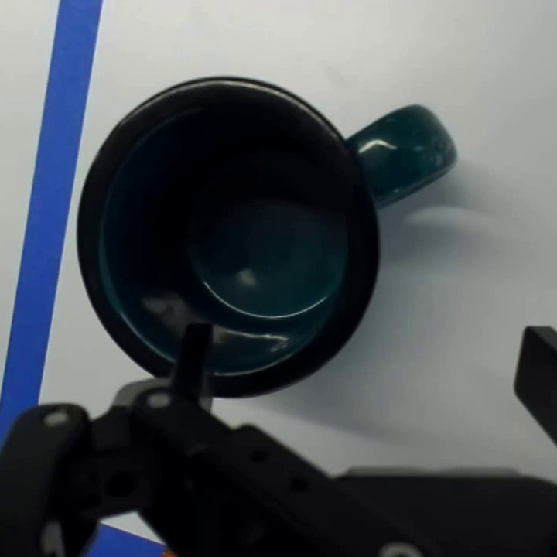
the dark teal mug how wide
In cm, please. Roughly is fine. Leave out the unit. 10
